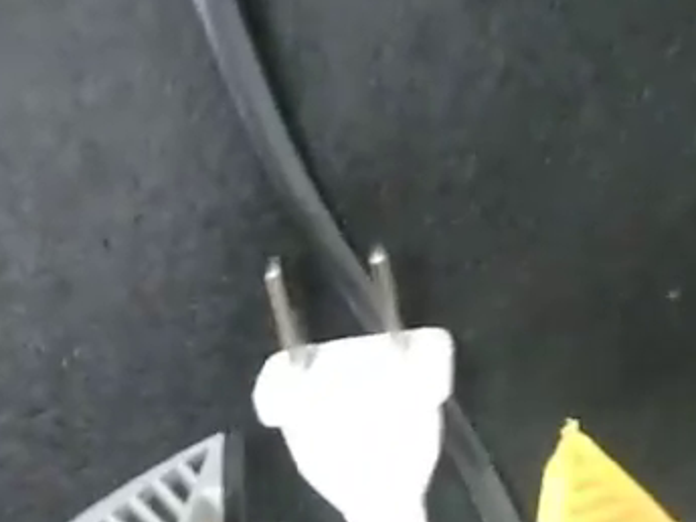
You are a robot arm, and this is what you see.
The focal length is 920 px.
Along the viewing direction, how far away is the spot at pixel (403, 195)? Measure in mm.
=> Roughly 125 mm.
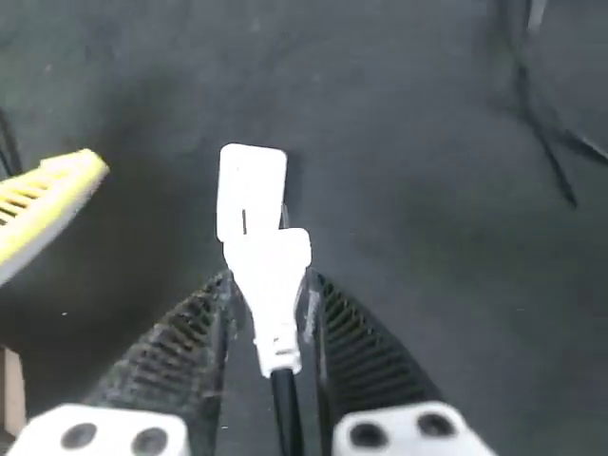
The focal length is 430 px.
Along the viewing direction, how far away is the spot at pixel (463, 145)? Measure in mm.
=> Roughly 227 mm.
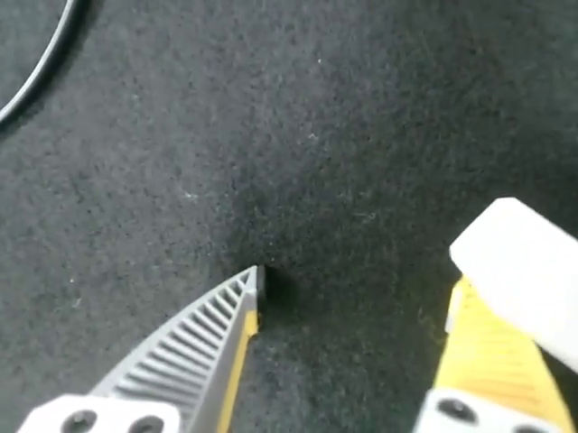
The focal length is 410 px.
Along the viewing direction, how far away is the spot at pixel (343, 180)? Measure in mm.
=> Roughly 124 mm.
